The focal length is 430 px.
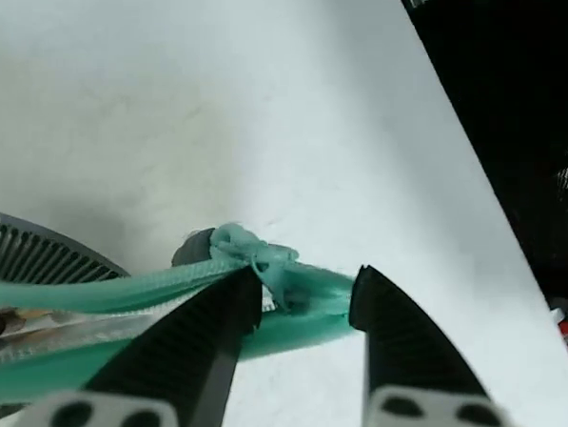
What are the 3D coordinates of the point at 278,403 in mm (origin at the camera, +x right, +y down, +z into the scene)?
(-4, 145, 330)

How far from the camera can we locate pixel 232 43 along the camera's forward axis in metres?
0.360

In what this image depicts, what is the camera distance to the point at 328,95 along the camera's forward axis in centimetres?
39.0

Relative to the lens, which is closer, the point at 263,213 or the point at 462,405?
the point at 462,405

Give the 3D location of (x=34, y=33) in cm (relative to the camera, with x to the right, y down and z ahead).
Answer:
(-17.5, -12.6, 30.0)

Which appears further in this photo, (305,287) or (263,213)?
(263,213)

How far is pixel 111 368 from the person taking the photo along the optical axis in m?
0.088

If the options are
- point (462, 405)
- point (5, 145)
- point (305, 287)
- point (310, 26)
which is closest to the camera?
point (462, 405)

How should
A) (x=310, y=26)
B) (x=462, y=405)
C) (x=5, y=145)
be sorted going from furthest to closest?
(x=310, y=26) > (x=5, y=145) > (x=462, y=405)

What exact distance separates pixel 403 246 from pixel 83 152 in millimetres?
280

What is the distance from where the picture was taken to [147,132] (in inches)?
12.62

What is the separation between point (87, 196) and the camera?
29.7 cm

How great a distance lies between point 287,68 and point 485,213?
0.831ft

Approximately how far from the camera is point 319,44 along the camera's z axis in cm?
39.5

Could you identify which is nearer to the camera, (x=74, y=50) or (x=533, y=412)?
(x=74, y=50)

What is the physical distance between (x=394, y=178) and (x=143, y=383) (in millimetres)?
355

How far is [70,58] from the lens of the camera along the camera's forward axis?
307 mm

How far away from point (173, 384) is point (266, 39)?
342mm

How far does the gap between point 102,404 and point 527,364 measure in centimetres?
47.7

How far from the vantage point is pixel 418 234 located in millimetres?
409

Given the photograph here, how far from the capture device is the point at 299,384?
339mm

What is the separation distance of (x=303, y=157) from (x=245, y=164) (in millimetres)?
54

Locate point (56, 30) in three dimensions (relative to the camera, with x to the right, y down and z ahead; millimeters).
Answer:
(-162, -131, 306)
